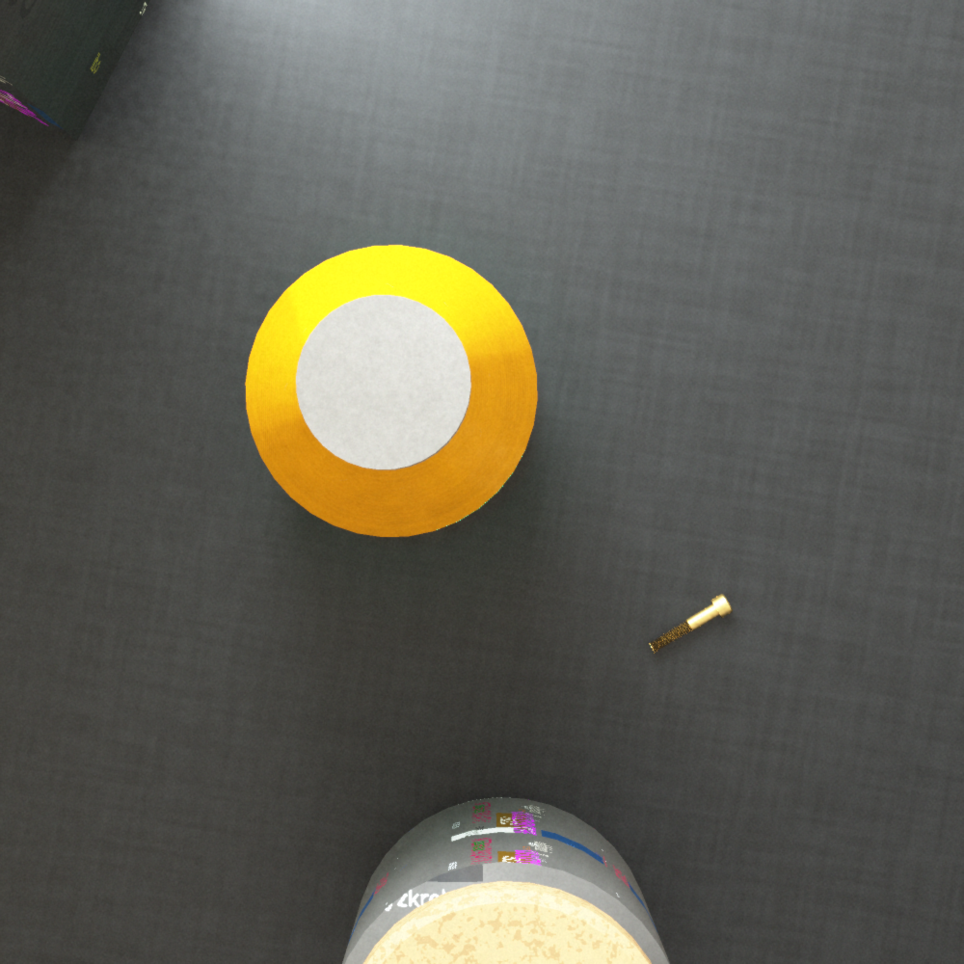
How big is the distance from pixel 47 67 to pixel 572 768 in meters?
0.192

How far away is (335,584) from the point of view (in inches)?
26.58

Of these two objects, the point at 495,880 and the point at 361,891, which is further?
the point at 361,891

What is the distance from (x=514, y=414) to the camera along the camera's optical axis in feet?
1.845

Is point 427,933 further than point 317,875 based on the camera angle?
No

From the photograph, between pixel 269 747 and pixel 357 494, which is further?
pixel 269 747

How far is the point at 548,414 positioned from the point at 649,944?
16.0cm

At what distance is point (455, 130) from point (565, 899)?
0.682 feet

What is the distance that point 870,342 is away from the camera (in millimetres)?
675

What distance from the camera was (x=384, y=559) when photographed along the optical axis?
2.215 feet

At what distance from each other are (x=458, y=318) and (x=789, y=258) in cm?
14.5

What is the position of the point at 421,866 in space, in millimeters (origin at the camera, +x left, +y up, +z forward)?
(11, -73, 580)

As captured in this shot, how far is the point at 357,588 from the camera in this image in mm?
675

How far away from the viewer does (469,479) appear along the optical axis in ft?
1.837

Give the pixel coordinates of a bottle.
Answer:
(391,390)

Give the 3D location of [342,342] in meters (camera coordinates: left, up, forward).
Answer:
(0.024, 0.024, 0.525)

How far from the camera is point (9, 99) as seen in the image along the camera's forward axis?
0.647m

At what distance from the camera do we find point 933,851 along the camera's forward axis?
67.5 centimetres
